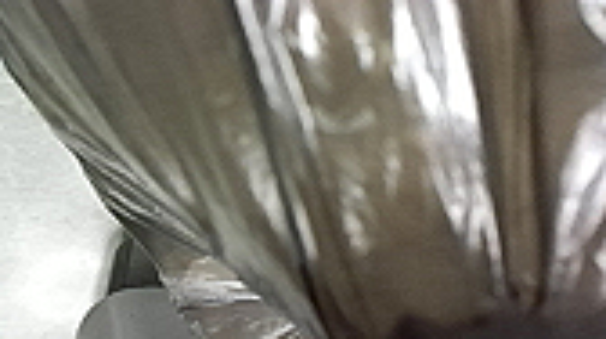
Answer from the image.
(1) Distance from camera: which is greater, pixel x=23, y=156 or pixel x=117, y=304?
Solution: pixel x=23, y=156
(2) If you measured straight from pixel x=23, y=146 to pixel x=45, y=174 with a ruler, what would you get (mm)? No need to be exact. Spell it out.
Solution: forty-two millimetres
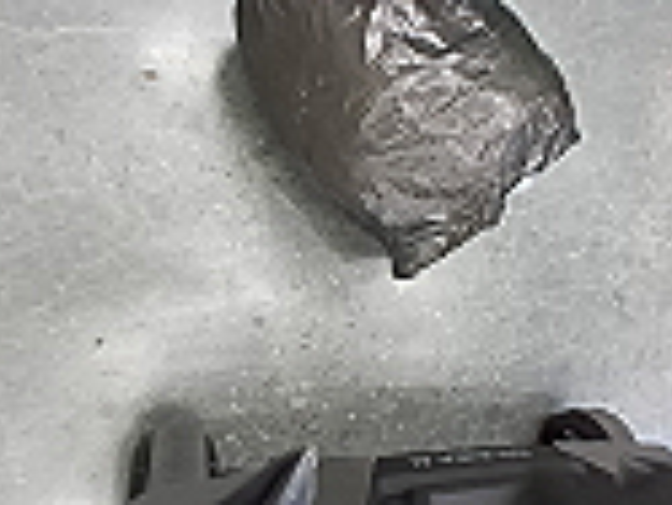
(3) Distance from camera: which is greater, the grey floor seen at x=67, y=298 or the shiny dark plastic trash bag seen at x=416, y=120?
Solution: the grey floor
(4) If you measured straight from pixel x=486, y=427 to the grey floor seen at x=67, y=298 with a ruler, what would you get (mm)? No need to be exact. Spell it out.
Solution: five hundred eighty millimetres
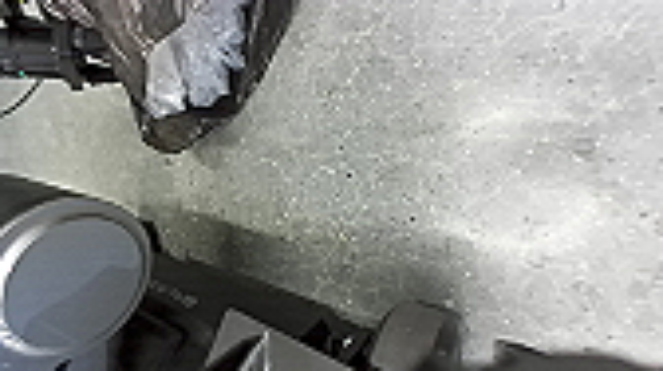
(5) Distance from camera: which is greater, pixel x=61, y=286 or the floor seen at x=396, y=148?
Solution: the floor seen at x=396, y=148
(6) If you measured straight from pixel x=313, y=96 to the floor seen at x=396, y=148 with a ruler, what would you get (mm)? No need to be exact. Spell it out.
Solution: one hundred twenty-eight millimetres
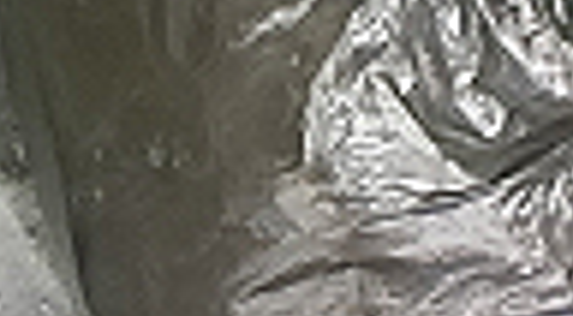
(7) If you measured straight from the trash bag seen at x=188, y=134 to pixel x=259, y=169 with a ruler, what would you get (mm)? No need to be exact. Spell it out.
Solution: twenty-seven millimetres
